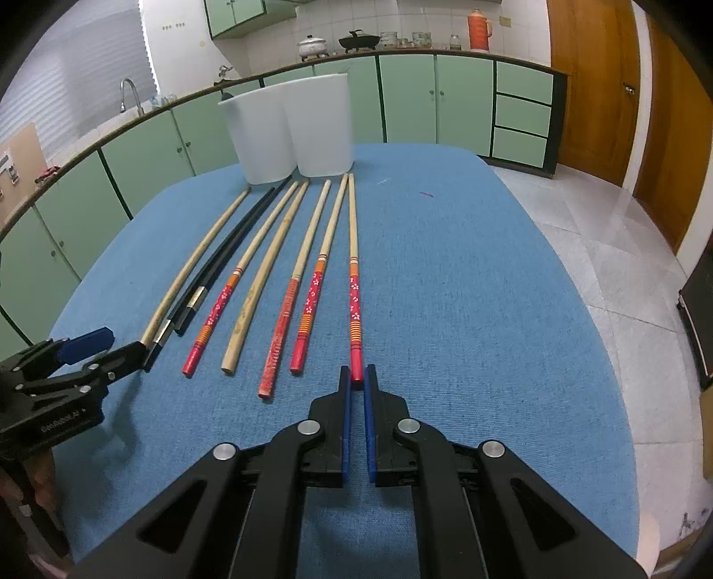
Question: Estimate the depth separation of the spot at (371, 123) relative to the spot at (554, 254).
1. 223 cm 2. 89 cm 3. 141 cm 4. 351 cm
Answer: 3

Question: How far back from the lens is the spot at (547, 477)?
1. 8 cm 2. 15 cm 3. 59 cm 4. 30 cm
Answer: 1

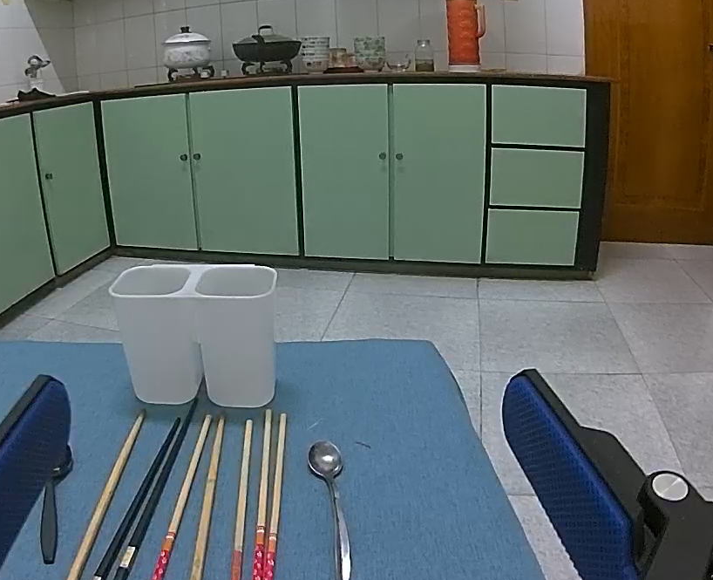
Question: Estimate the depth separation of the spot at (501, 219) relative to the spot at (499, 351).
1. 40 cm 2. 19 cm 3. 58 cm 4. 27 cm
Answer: 1

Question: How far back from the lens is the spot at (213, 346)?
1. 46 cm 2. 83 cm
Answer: 1

